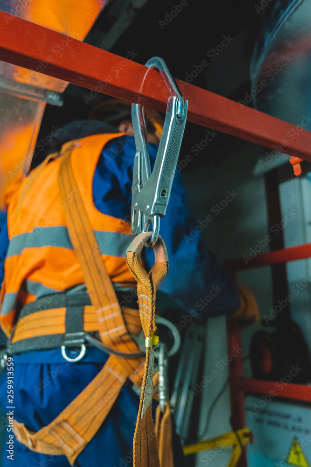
Need the closer of pixel (303, 325) and the safety harness at (109, 334) to the camera. Answer: The safety harness at (109, 334).
Give me the range from the camera to pixel (29, 214). Answer: 4.4 ft.
How far does the camera sit from the harness waist belt? Answer: 3.9 ft.
Say how far pixel (303, 325) is from pixel (98, 148). Answer: 2.9 ft.
